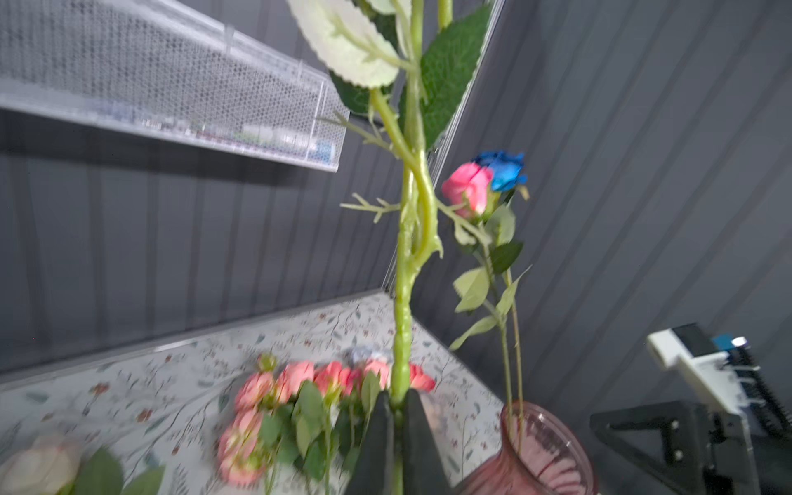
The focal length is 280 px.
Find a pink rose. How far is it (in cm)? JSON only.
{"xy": [468, 181], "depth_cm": 26.7}
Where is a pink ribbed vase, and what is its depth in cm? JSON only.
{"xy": [551, 470], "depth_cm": 30.9}
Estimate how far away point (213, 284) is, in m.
0.52
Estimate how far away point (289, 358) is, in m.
0.54
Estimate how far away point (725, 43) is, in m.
0.43
